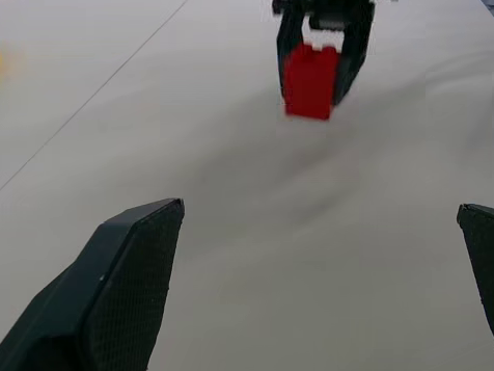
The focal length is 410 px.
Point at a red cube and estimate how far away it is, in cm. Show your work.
Position in the image: (308, 82)
Endpoints: (303, 116), (314, 48)
Span in pixels = sqrt((314 - 303)^2 + (116 - 48)^2) = 69 px
Actual span: about 4.6 cm
Distance from the camera = focal length * actual span / span in pixels = 410 * 4.6 / 69 = 27.3 cm
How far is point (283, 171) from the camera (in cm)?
27.1
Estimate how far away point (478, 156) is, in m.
0.270
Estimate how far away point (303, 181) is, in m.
0.262
